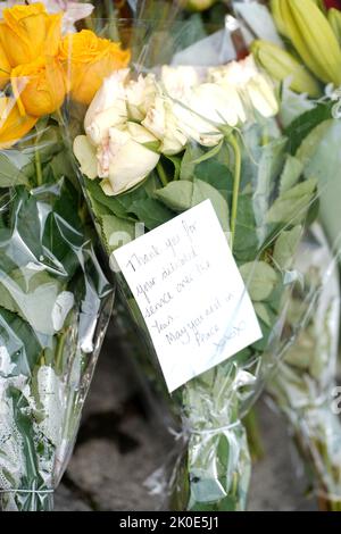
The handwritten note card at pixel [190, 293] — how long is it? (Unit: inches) 5.6 in
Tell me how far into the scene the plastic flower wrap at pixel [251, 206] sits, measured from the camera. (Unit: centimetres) 107.9 cm
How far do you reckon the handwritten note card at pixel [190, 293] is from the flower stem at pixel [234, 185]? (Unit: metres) 0.109 m
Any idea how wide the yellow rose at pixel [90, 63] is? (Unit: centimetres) 6.0 cm
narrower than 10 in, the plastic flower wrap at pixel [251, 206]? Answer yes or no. Yes
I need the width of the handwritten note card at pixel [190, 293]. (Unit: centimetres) 9.8 cm
